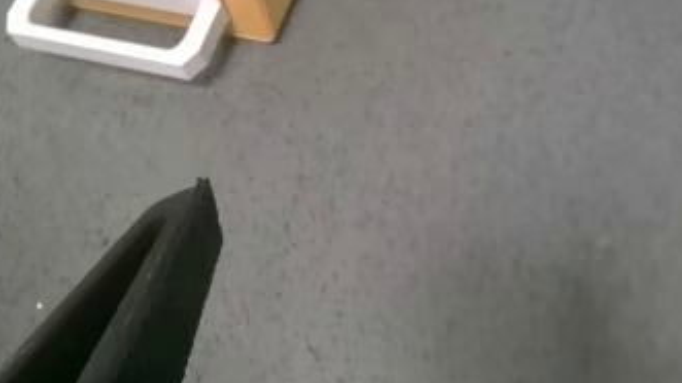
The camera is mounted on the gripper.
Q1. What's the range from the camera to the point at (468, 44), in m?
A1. 0.48 metres

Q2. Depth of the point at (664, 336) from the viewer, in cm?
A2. 36 centimetres

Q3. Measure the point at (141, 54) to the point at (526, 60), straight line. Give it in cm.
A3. 26 centimetres

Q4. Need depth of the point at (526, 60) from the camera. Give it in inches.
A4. 18 inches

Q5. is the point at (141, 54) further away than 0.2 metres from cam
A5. yes

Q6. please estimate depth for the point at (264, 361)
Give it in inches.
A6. 16 inches

